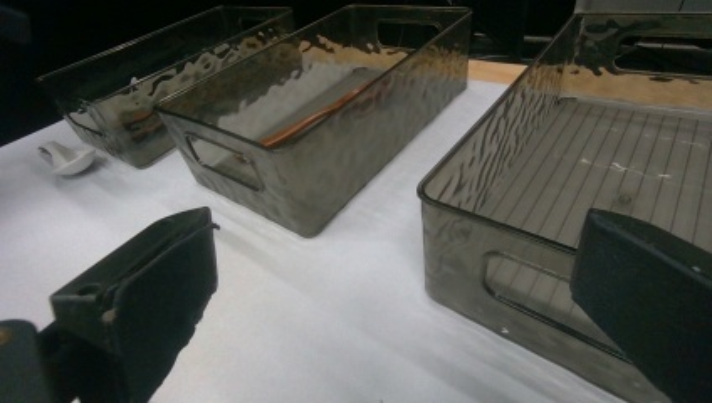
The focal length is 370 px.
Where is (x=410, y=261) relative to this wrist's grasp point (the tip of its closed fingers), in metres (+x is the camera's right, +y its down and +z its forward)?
(0.026, 0.031, 0.117)

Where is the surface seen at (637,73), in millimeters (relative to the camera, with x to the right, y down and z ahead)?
(236, -107, 304)

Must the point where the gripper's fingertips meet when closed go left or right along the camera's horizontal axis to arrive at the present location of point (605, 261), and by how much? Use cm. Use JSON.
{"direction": "right", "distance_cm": 4.2}

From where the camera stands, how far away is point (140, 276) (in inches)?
2.47

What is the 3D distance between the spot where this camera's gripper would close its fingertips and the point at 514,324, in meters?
0.100

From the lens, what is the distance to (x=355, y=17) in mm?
421

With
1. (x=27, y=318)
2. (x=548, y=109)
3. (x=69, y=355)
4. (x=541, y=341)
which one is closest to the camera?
(x=69, y=355)

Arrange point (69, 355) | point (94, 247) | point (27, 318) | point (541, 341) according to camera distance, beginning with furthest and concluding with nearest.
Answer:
point (94, 247)
point (27, 318)
point (541, 341)
point (69, 355)

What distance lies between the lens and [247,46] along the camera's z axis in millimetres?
415

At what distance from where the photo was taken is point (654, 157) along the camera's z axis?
0.262 metres

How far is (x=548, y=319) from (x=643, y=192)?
5.85 inches

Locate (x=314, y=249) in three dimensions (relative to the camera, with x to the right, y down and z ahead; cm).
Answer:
(-2.8, 3.3, 25.0)

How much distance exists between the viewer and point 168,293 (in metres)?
0.070

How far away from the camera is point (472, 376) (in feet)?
0.566

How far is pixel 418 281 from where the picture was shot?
218 millimetres

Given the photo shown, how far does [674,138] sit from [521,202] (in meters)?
0.139

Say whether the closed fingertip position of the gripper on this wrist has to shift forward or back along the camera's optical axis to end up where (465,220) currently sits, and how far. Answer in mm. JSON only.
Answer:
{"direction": "forward", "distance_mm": 34}

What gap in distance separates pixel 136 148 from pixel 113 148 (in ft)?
0.113

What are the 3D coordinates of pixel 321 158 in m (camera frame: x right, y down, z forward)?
(-0.022, -0.027, 0.234)

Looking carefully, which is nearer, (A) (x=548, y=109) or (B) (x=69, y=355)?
(B) (x=69, y=355)

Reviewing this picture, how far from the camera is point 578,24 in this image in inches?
11.72

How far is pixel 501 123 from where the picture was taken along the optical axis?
22.1 cm

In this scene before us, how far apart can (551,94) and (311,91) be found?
243 mm

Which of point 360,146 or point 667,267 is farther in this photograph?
point 360,146

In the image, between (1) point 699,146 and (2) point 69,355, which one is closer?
(2) point 69,355

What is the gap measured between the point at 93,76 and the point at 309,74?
26.2cm

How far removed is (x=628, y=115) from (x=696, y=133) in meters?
0.046
